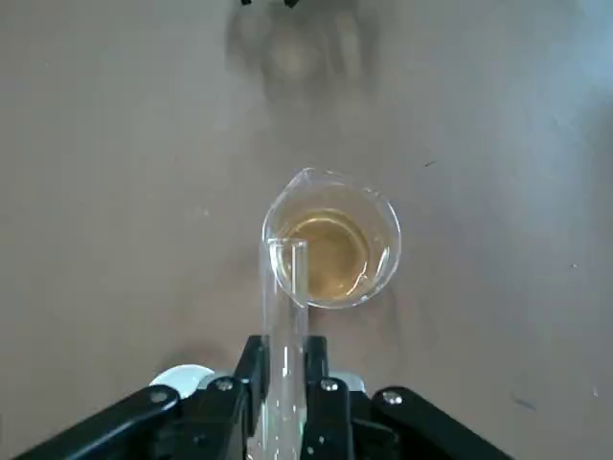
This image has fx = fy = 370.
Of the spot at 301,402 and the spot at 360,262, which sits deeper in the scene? spot at 360,262
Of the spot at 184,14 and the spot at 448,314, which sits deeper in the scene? spot at 184,14
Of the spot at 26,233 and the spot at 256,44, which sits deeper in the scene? spot at 256,44
